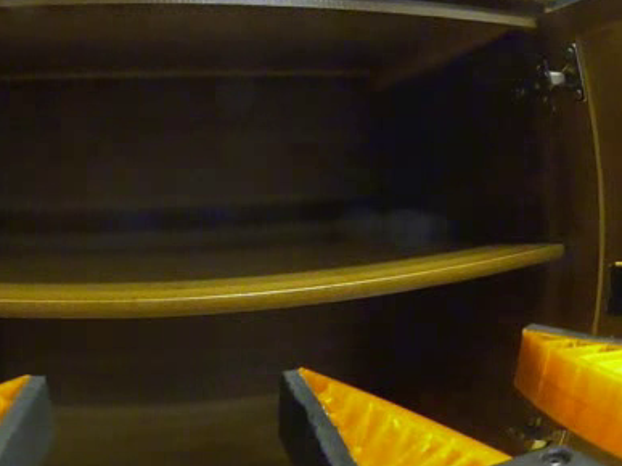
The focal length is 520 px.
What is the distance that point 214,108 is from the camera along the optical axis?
0.65 m

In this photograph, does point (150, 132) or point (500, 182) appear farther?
point (150, 132)

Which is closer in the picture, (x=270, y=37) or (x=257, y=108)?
(x=270, y=37)

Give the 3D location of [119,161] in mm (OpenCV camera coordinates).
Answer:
(-243, -101, 617)

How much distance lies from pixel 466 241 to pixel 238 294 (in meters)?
0.31

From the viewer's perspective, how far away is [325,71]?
2.138 ft

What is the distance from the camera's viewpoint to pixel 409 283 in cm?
38.3

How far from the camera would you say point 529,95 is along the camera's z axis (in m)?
0.45

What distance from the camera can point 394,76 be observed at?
638 mm

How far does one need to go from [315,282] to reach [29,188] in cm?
43.1

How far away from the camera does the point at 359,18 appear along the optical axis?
1.233 ft

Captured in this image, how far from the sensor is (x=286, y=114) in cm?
67.6

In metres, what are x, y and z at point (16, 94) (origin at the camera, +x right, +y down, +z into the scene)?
(-0.377, -0.199, 0.562)

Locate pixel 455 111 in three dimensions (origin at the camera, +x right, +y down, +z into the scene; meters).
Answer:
(0.176, -0.150, 0.576)

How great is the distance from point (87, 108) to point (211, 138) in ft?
0.56

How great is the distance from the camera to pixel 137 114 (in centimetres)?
61.6

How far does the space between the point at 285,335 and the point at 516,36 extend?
1.735ft

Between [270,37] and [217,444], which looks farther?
[217,444]

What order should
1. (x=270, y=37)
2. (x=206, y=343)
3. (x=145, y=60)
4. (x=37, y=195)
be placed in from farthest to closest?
(x=206, y=343) → (x=37, y=195) → (x=145, y=60) → (x=270, y=37)

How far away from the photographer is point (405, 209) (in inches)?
27.83

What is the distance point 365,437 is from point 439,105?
552mm

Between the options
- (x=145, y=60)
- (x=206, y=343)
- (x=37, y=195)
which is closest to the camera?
(x=145, y=60)

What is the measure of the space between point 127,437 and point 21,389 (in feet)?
2.09
